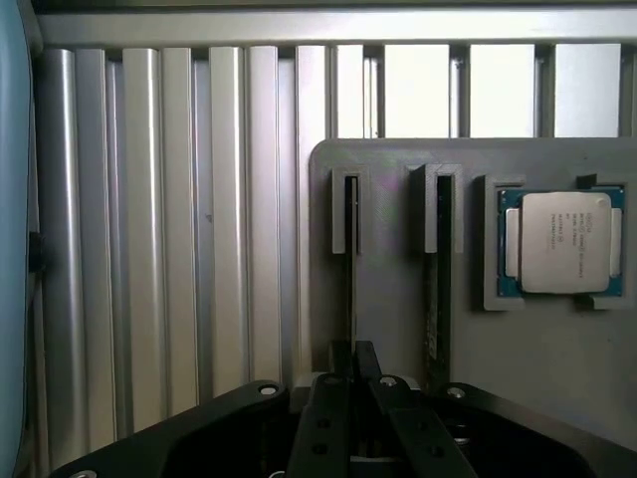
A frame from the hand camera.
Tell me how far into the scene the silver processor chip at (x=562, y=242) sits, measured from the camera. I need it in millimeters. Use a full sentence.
From the viewpoint of this photo, the silver processor chip at (x=562, y=242) is 163 mm away.
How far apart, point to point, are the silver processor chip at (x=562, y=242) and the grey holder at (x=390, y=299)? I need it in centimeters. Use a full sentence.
The vector from the silver processor chip at (x=562, y=242) to the grey holder at (x=390, y=299) has a length of 7.6 cm.
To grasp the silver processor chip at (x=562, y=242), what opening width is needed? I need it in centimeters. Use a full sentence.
For the silver processor chip at (x=562, y=242), the width is 3.8 cm.
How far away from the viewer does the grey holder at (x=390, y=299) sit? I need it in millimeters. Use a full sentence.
Along the camera's viewing axis, the grey holder at (x=390, y=299) is 180 mm out.
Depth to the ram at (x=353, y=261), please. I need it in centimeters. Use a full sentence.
The ram at (x=353, y=261) sits 16.4 cm from the camera.
